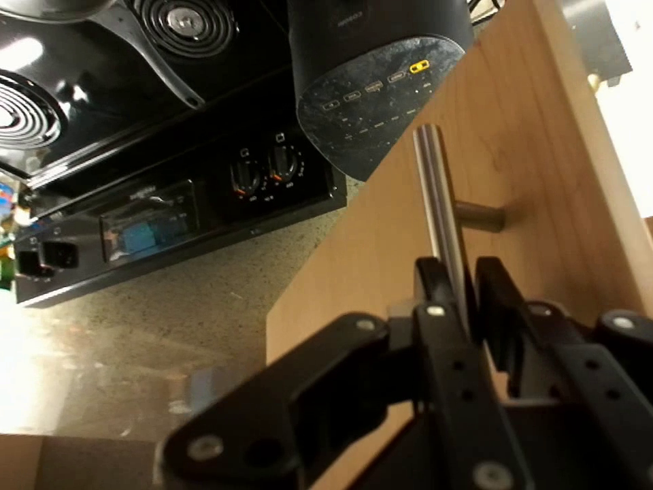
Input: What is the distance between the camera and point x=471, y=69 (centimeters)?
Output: ~21.5 centimeters
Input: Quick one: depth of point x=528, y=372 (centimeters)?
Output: ~11.4 centimeters
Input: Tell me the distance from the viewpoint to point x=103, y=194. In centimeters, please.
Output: ~108.0 centimeters
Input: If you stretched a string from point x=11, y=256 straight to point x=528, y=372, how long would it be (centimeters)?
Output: ~143.2 centimeters
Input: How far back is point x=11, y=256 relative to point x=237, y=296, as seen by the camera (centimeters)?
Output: ~31.2 centimeters
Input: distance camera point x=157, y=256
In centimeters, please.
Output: ~95.4 centimeters
